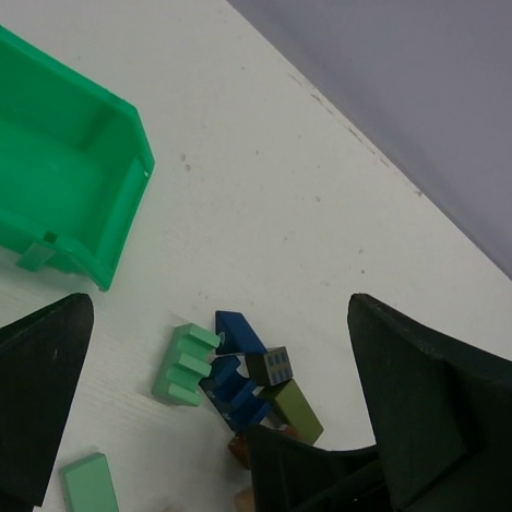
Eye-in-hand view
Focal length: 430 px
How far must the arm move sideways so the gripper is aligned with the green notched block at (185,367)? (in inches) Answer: Approximately 1.3 inches to the left.
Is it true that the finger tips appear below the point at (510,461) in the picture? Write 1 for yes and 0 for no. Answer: 0.
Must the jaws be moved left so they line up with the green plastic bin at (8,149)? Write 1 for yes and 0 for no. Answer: 1
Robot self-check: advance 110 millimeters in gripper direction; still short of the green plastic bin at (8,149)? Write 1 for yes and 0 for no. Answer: 1
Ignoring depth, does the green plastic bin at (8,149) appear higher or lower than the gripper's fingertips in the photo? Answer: The green plastic bin at (8,149) is higher in the photo.
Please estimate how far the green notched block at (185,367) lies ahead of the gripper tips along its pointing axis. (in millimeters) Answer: 77 millimeters from the fingertips.
